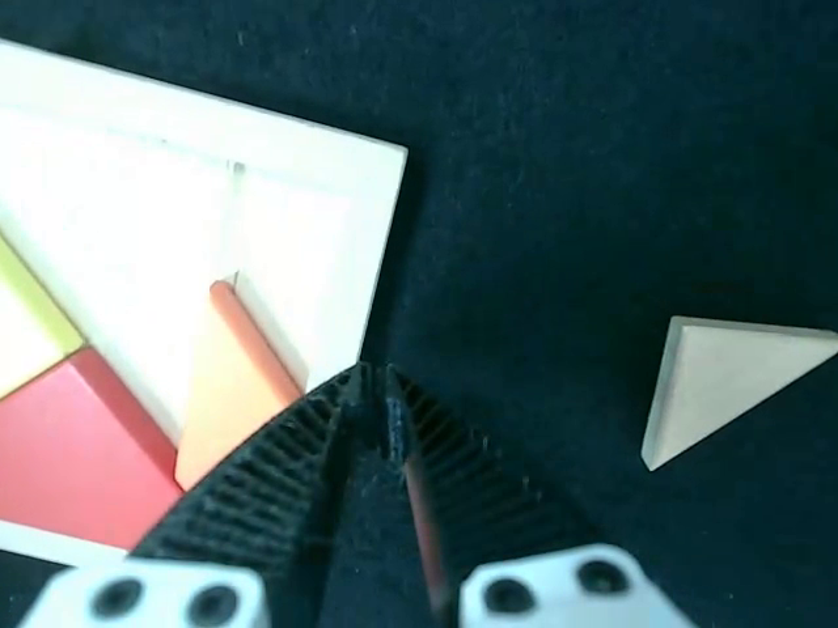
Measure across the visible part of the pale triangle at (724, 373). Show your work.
Real span ≈ 2.4 cm
Opposite edges: (689, 318), (748, 410)
Span in the image = sqrt((748 - 689)^2 + (410 - 318)^2) = 109 px
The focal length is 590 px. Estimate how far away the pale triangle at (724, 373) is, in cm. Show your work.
Depth = focal length * real span / span in the image = 590 * 2.4 / 109 = 13.0 cm
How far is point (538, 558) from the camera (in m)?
0.080
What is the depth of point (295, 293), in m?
0.133
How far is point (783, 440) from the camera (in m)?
0.140
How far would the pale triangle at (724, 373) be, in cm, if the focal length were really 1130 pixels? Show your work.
Depth = focal length * real span / span in the image = 1130 * 2.4 / 109 = 24.9 cm
